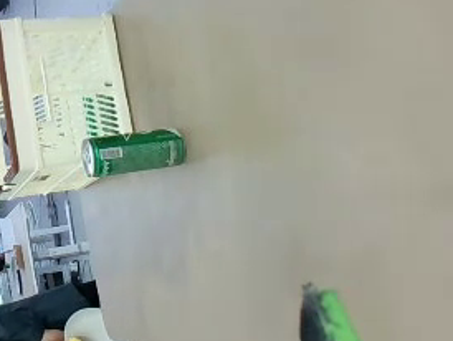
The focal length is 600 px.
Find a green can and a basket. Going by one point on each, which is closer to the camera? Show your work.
Green can: at (109, 156), depth ~ 70.7 cm
Basket: at (50, 91), depth ~ 83.7 cm
Compare the depths: 70.7 < 83.7
Closer: green can
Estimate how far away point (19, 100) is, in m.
0.820
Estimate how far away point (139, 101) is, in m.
0.866
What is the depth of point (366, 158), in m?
0.422
